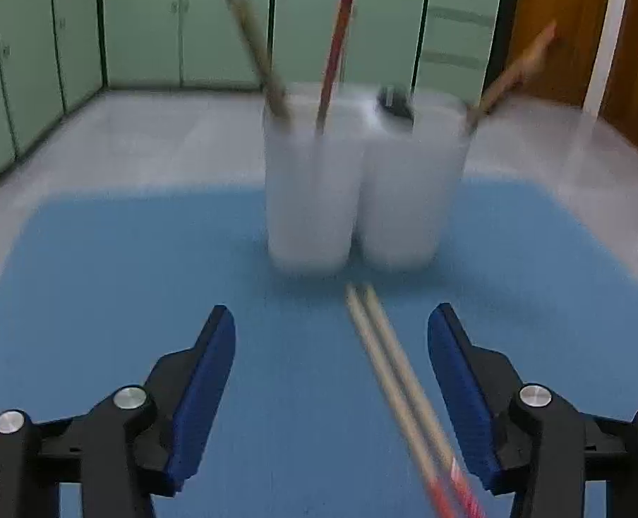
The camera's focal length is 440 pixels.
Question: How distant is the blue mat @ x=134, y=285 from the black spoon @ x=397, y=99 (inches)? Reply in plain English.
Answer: That's roughly 9.8 in.

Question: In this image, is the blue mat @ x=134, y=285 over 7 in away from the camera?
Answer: yes

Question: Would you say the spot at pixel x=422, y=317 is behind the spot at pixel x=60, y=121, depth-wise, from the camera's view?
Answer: no

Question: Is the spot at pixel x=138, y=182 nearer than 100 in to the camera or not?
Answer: yes

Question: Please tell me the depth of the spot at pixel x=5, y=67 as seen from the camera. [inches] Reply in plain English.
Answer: 45.0 in from the camera.

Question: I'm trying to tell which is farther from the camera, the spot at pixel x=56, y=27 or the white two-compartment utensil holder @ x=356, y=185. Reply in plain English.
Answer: I think the spot at pixel x=56, y=27.

